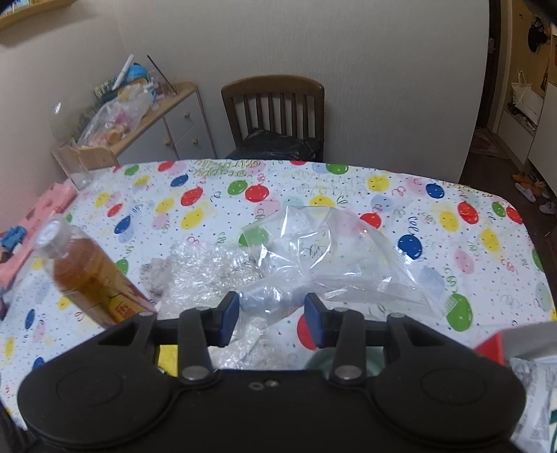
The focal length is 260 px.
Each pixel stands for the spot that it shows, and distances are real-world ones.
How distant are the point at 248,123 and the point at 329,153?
1.313 feet

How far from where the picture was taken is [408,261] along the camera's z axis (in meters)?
0.313

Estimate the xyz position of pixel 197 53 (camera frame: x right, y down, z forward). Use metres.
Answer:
(-0.329, -0.796, 0.879)

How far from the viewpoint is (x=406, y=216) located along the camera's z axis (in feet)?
1.197

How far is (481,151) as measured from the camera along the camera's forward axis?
5.639 feet

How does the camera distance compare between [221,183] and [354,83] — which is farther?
[354,83]

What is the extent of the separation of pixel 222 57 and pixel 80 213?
83.8cm

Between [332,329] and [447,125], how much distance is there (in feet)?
3.973

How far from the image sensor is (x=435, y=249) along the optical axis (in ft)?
1.043

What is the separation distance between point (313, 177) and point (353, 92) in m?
0.713

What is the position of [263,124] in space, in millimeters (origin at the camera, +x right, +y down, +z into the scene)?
(-45, -510, 1093)

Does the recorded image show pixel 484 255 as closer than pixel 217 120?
Yes

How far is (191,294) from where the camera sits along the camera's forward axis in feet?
0.961

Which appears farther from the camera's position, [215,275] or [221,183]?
[221,183]

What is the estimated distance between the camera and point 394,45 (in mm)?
708

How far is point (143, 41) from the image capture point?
2.715ft

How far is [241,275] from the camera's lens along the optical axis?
31.2cm

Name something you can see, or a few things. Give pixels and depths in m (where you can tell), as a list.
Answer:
- clear plastic bag [324,251]
- wooden chair [274,85]: 0.917 m
- balloon-print tablecloth [452,226]: 0.339 m
